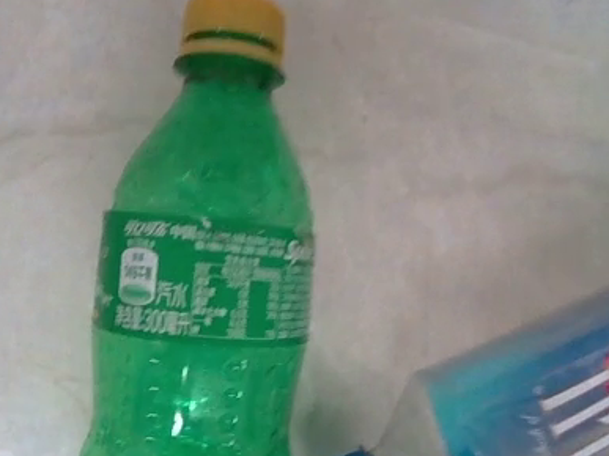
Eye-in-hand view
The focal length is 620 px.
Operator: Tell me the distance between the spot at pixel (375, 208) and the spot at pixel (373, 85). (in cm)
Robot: 4.3 centimetres
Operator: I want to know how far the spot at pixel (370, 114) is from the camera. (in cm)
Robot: 21.7 centimetres
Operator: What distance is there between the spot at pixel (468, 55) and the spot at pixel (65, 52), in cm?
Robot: 13.8 centimetres
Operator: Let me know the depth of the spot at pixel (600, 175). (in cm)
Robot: 22.9 centimetres
